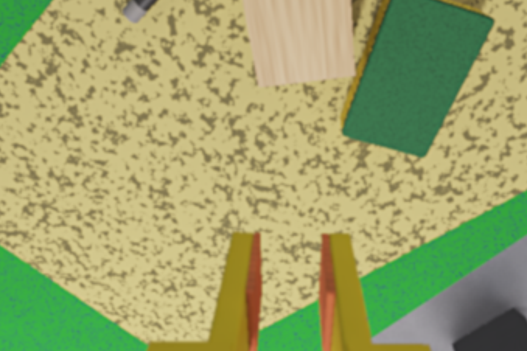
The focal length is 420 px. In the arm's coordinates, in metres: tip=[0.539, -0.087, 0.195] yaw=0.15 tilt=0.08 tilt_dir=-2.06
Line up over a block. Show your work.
Block: at (300, 22)
Going straight down, the gripper lands at: (306, 82)
Gap right in the picture ≈ -0.002 m
Gap up in the picture ≈ 0.046 m
Picture right, in the arm's axes = (cos(yaw), sin(yaw)) = (cos(0.15), sin(0.15)) = (0.989, 0.149)
Picture up, in the arm's axes = (-sin(yaw), cos(yaw)) = (-0.149, 0.989)
Move = gap right · picture right + gap up · picture up = -0.002 · (0.989, 0.149) + 0.046 · (-0.149, 0.989) = (-0.009, 0.045) m
Target = tip + move = (0.539, -0.087) + (-0.009, 0.045) = (0.530, -0.042) m
Distance to move = √((-0.009)² + 0.045²) = 0.046 m
Lined up before the move (within 0.02 m)? 0.046 ≥ 0.02, so no
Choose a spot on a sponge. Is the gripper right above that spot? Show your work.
Sponge: at (412, 69)
Going straight down, the gripper lands at: (306, 82)
Gap right in the picture ≈ 0.059 m
Gap up in the picture ≈ 0.018 m
Picture right, in the arm's axes = (cos(yaw), sin(yaw)) = (cos(0.15), sin(0.15)) = (0.989, 0.149)
Picture up, in the arm's axes = (-sin(yaw), cos(yaw)) = (-0.149, 0.989)
Move = gap right · picture right + gap up · picture up = 0.059 · (0.989, 0.149) + 0.018 · (-0.149, 0.989) = (0.056, 0.027) m
Target = tip + move = (0.539, -0.087) + (0.056, 0.027) = (0.595, -0.060) m
Distance to move = √(0.056² + 0.027²) = 0.062 m
Lined up (within 0.02 m)? 0.062 ≥ 0.02, so no
